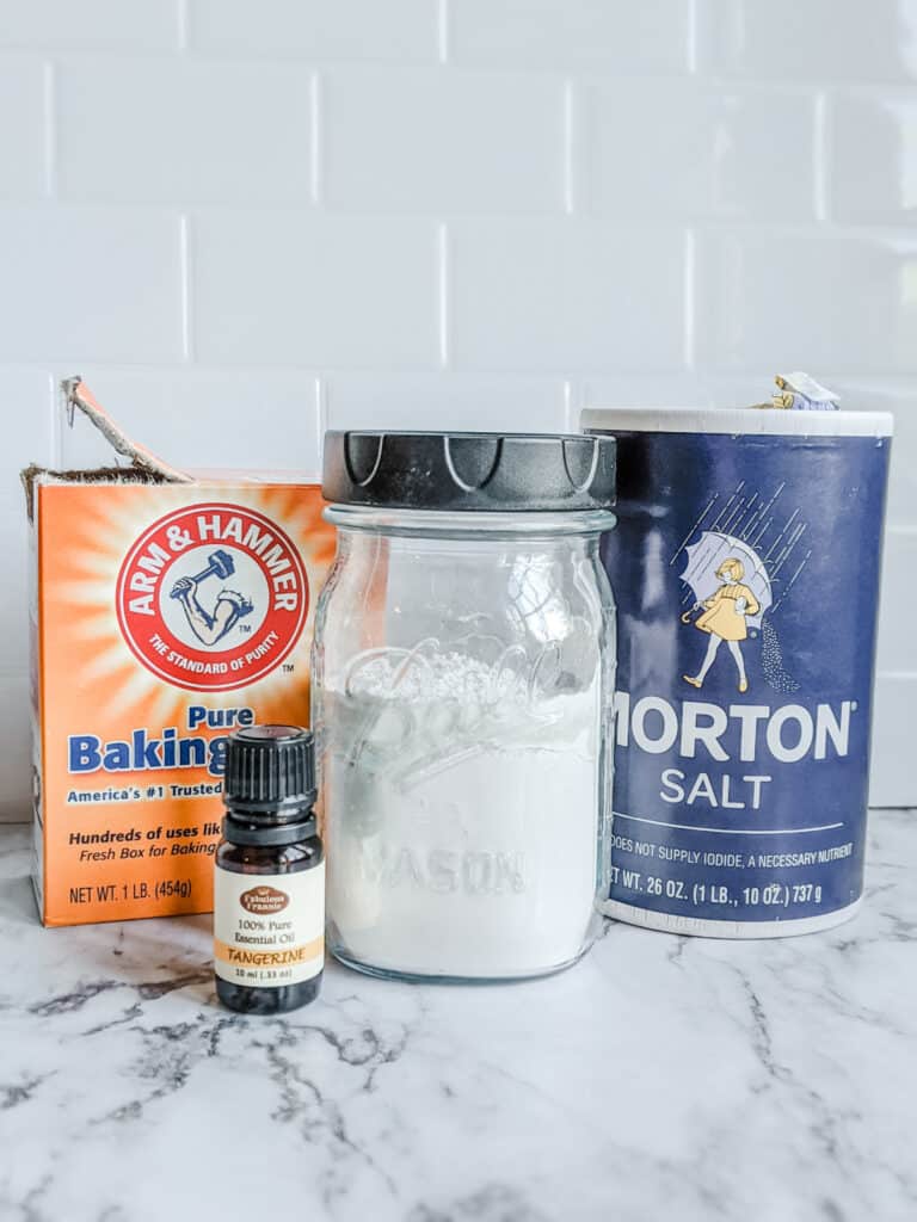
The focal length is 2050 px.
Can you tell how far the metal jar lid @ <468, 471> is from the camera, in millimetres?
Its depth is about 485 mm.

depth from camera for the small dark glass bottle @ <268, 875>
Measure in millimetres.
The depth is 495 mm.

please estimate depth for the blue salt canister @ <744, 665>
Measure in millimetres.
Roughly 537 mm from the viewpoint.

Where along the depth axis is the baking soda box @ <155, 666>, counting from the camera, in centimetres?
Close to 54.4 cm.

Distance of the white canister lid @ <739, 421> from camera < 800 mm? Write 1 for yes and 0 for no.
1

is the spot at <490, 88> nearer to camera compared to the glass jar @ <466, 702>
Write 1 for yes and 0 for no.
0

